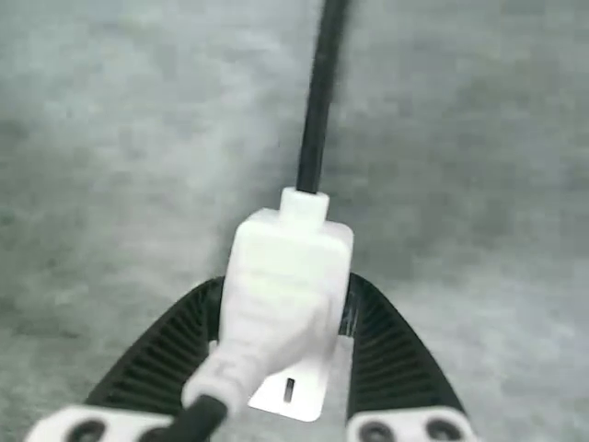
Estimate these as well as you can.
> Let me know whether the white moulded two-prong plug seen at (290,268) is farther from the camera than 0.2 m. Return a boolean.
False
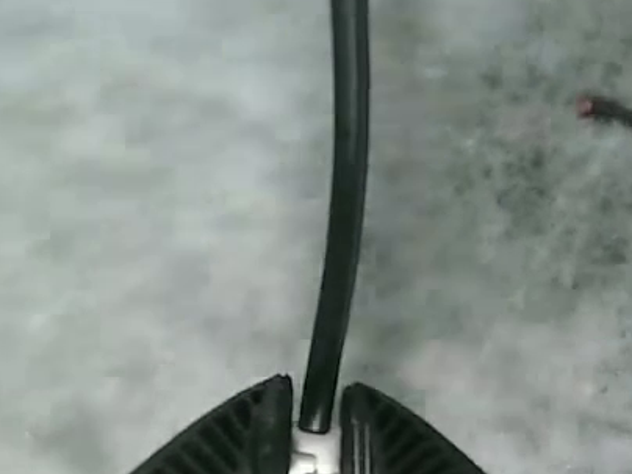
> Let me know whether the spot at (193,11) is farther from the camera than 0.05 m. Return a boolean.
True
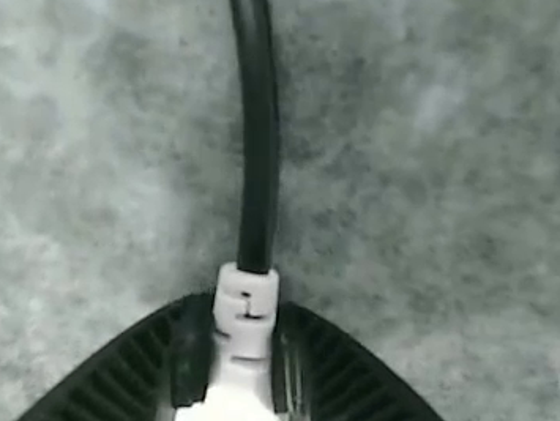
> Let me know whether the spot at (538,136) is farther from the camera than 0.067 m. Return a boolean.
True
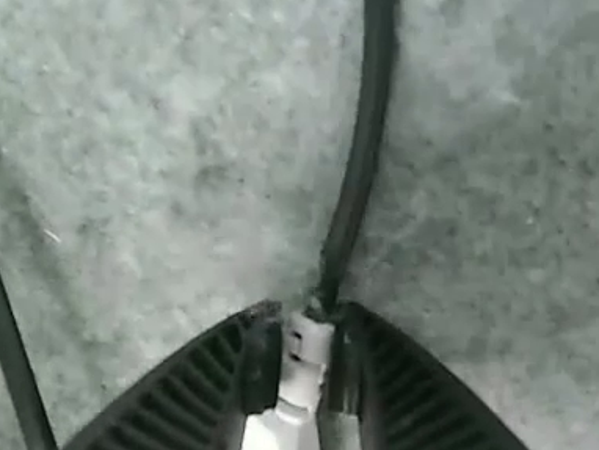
> Let me know whether the spot at (58,358) is farther from the camera than 0.069 m. Return a boolean.
True
